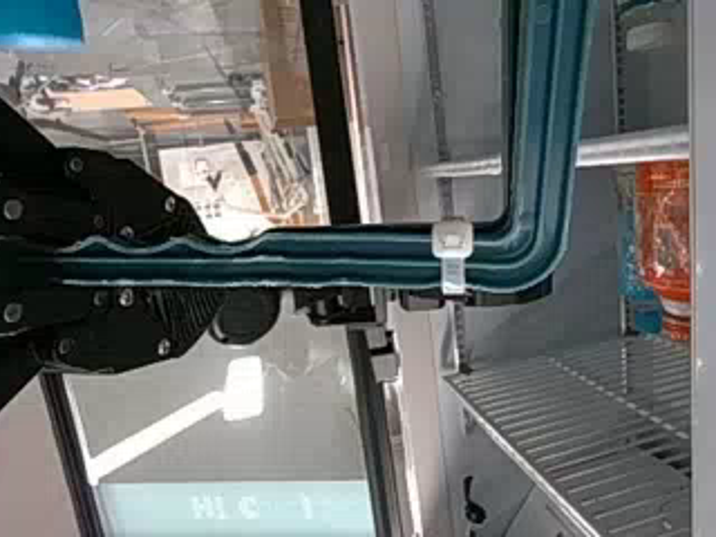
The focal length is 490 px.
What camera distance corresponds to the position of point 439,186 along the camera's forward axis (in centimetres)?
63.8

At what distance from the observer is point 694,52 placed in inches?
6.19

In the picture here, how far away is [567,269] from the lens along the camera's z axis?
70.1 cm

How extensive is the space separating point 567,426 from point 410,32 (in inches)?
19.78

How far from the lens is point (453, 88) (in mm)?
622

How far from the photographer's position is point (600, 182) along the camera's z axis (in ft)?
2.256

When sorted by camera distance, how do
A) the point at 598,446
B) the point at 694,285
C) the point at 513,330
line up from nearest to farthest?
the point at 694,285 < the point at 598,446 < the point at 513,330

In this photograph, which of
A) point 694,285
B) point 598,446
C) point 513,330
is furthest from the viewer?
point 513,330

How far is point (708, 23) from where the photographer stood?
15.2 centimetres

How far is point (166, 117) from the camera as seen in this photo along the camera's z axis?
2.408ft

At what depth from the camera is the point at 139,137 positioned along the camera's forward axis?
0.744 m

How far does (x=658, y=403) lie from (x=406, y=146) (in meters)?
0.424

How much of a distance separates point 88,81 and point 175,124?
14.5cm

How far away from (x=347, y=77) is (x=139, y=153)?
13.72 inches

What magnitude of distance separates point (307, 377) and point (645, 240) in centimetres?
55.4

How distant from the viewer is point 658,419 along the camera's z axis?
1.598 feet

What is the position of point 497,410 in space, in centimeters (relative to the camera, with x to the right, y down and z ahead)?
(16.6, 16.9, 56.9)

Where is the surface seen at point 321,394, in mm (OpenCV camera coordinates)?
(-57, 199, 763)

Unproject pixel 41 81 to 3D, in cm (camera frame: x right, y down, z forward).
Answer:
(-47.7, -28.2, 74.1)

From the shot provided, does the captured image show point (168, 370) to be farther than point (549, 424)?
Yes

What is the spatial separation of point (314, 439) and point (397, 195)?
41.3 centimetres

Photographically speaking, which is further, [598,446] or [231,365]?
[231,365]

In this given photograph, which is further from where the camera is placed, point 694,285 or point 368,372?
point 368,372
